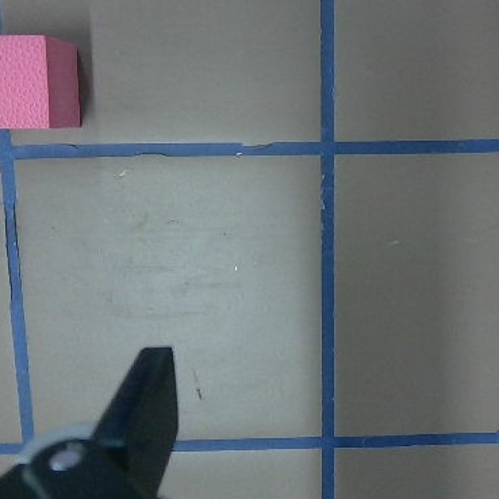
How should I move, left or right, to get my gripper in line with the pinkish-red block?
left
fingertips to the pinkish-red block, forward component along the tool axis only?
around 10.2 in
Gripper-frame vertical error to the pinkish-red block?
2.5 in up
